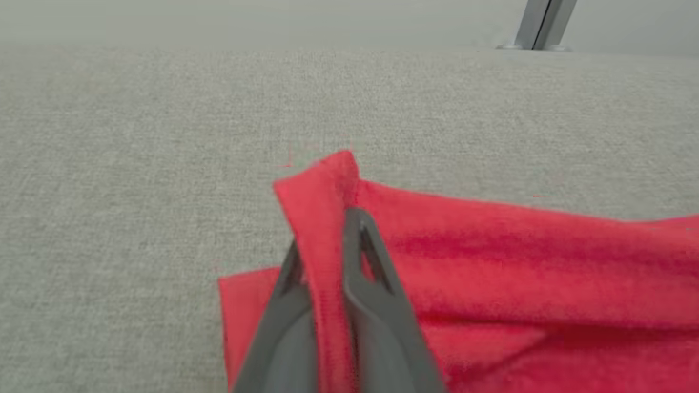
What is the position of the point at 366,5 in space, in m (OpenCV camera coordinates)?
(0.022, -0.247, 0.597)

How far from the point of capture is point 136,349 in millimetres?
142

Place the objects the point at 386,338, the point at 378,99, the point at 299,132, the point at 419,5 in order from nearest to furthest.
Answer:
the point at 386,338 < the point at 299,132 < the point at 378,99 < the point at 419,5

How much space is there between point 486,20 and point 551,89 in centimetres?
37.4

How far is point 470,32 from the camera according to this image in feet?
2.06

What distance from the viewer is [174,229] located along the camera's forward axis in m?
0.18

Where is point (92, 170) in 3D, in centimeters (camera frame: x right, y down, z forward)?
(-11.3, -1.2, 20.3)

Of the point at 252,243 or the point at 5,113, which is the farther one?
the point at 5,113

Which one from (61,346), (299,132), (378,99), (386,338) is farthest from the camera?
(378,99)

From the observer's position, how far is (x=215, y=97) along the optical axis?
256mm

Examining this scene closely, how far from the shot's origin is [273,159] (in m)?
0.21

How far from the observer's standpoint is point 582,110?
0.861ft

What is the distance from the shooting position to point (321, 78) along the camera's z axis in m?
0.28

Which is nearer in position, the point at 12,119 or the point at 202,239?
the point at 202,239

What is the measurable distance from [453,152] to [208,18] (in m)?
0.50

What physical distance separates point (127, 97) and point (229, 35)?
40.6 centimetres

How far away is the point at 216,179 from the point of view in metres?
0.20

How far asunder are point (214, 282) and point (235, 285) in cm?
1.1

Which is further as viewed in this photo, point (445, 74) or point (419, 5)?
point (419, 5)

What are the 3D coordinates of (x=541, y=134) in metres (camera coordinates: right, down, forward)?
(0.099, -0.032, 0.240)

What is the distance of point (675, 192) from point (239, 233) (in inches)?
7.62

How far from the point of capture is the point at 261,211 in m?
0.19

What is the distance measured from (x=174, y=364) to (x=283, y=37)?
554 millimetres
